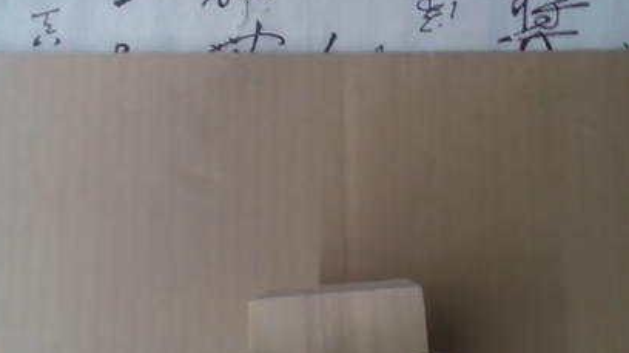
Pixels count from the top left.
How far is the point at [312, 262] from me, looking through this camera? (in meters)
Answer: Looks like 0.313 m.
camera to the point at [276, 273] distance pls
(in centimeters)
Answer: 31.3 cm.
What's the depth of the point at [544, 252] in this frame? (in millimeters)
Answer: The point at [544, 252] sits about 308 mm away.
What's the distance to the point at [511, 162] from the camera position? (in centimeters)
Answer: I'd say 31.4 cm.
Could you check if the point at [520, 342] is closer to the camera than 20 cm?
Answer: nope
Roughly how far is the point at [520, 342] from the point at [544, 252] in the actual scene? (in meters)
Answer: Best guess: 0.042 m.
